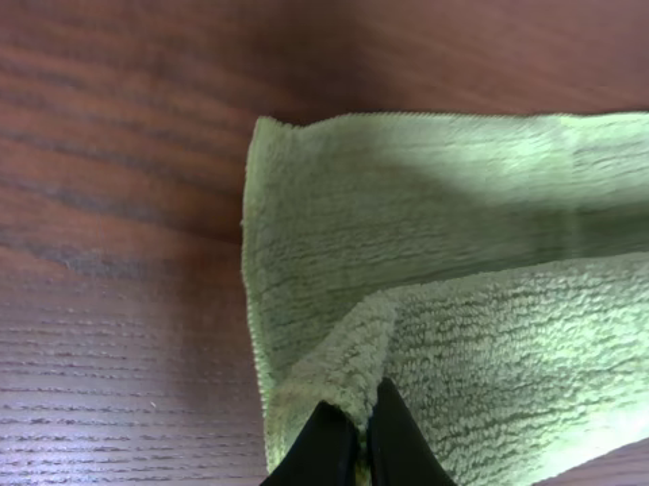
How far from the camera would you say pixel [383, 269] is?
16.4 cm
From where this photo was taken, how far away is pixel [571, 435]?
15.2 cm
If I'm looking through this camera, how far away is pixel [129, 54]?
15.3 cm
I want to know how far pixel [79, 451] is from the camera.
14.2 cm
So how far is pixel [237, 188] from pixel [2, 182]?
7.0 cm
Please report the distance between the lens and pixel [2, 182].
14.1 cm
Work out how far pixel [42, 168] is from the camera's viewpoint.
14.4 cm
